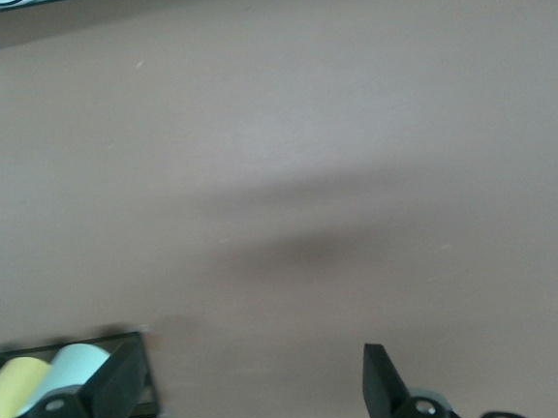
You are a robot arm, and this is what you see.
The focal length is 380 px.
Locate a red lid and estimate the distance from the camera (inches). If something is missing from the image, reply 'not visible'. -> not visible
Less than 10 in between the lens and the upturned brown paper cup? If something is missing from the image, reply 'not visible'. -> not visible
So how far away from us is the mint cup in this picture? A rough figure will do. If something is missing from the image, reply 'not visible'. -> 18 in
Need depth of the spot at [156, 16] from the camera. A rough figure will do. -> 18 in
